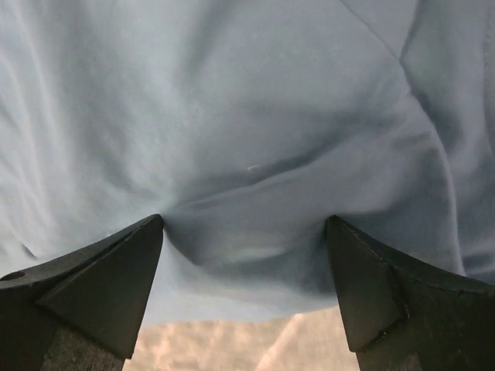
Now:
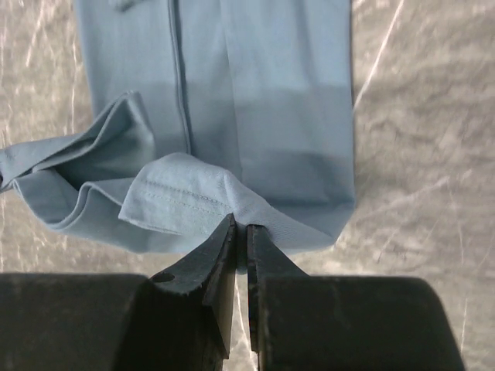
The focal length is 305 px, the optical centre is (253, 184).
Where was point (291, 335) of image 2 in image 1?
on the gripper
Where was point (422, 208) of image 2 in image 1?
out of view
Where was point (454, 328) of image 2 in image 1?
on the gripper
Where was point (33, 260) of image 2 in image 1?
out of view
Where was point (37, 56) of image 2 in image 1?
out of view
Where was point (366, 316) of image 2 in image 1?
on the gripper
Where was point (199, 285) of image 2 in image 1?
on the gripper
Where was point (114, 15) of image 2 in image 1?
out of view
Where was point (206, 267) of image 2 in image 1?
on the gripper
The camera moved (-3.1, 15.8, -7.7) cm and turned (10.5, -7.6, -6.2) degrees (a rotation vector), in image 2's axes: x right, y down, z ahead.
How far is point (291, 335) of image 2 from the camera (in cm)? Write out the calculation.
Same point in image 1: it moves with the camera, so can't triangulate
Depth by eye ≈ 3.0 cm
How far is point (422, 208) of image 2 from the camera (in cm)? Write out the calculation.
Same point in image 1: out of view, so can't triangulate
Depth by eye ≈ 23.4 cm
